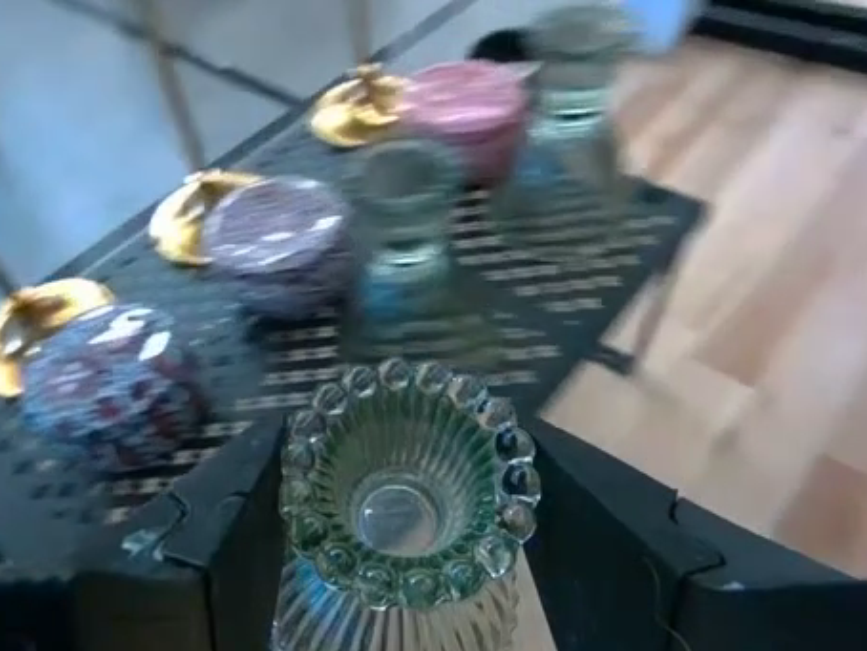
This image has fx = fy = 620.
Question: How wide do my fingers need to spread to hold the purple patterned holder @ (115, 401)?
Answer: 7.3 cm

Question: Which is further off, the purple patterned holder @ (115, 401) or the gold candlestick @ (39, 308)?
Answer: the gold candlestick

